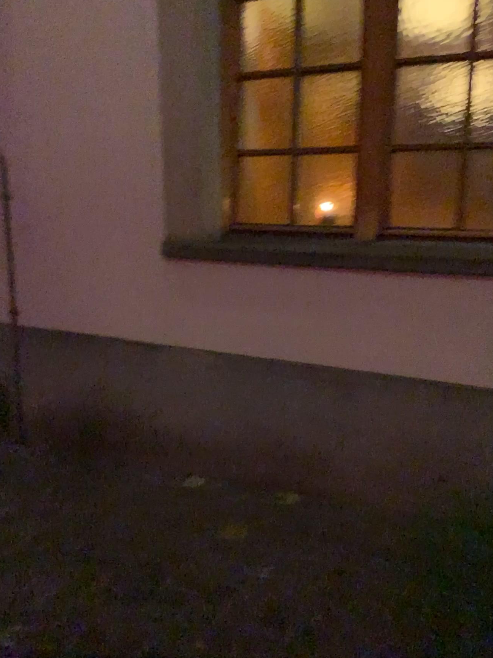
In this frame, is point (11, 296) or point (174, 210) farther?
point (11, 296)

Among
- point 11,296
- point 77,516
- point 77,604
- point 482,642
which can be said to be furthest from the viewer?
point 11,296

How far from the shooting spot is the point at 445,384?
7.34 feet

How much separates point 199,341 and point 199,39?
4.31 feet

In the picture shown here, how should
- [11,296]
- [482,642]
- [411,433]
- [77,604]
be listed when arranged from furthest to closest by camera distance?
[11,296] > [411,433] > [77,604] > [482,642]

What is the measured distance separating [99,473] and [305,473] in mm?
1004

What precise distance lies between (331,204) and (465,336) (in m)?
0.79

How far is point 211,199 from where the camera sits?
2.68 metres

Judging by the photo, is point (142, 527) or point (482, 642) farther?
point (142, 527)

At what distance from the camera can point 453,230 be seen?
2362 millimetres

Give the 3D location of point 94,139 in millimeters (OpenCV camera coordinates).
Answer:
(-704, -878, 2777)

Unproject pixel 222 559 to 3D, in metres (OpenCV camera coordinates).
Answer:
(-0.08, 0.81, 2.16)

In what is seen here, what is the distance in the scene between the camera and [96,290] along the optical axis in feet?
9.66

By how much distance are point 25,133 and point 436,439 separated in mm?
2362

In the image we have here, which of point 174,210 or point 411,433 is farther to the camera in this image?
point 174,210

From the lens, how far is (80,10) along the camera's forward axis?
265 centimetres

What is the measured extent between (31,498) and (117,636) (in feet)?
3.48

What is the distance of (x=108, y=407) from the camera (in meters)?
3.01

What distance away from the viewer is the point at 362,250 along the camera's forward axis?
236 centimetres

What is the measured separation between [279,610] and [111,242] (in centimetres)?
176

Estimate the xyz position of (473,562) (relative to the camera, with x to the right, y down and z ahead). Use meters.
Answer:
(0.78, 0.80, 2.09)

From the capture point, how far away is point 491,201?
2.29 m

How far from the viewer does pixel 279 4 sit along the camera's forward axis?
2.49 m
